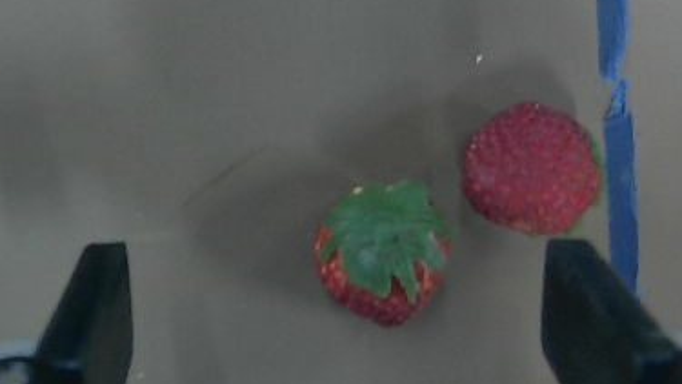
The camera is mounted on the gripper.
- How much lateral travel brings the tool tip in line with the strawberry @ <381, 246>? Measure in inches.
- Right by 0.4 in.
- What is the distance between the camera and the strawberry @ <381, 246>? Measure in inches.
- 7.2 in.
